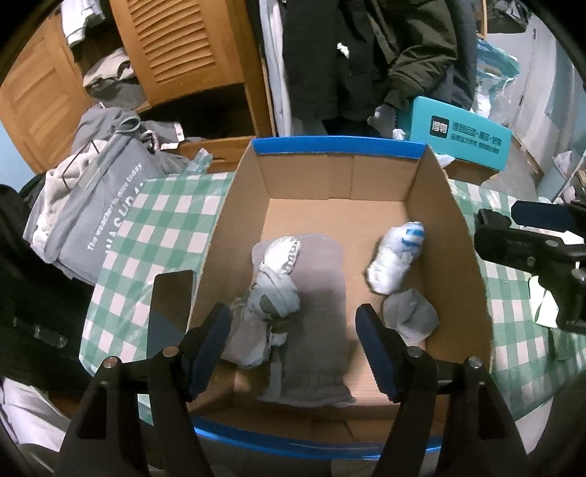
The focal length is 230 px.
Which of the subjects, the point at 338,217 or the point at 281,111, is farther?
the point at 281,111

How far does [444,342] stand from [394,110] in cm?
56.8

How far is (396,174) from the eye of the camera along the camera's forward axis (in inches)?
10.48

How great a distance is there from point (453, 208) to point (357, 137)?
0.134 meters

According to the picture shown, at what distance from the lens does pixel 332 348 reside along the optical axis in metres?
0.180

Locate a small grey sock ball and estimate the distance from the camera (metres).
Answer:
(409,311), 0.192 metres

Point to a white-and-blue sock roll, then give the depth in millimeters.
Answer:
(396,257), 224 millimeters

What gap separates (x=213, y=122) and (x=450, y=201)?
96.0 cm

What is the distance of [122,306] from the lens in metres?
0.280

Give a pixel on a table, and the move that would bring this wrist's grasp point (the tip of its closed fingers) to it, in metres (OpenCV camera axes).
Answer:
(164, 219), offset (-0.229, -0.085, 0.229)

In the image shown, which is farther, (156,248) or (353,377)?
(156,248)

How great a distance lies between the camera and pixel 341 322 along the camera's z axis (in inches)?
7.98

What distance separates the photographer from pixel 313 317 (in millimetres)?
205

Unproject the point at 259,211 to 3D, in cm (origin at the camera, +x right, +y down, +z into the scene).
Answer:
(-4.4, -4.9, 30.5)

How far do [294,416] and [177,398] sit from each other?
0.195 m

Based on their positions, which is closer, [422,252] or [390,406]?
[390,406]

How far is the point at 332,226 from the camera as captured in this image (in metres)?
0.308

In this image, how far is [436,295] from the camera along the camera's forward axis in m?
0.206

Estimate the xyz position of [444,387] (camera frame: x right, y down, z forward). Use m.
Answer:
(0.056, 0.051, 0.056)

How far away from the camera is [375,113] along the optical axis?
530 mm

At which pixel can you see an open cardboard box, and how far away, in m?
(455,235), 0.173 m

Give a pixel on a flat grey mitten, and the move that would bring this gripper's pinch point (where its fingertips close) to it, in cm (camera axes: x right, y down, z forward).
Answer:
[315,323], offset (2.3, 3.5, 6.9)
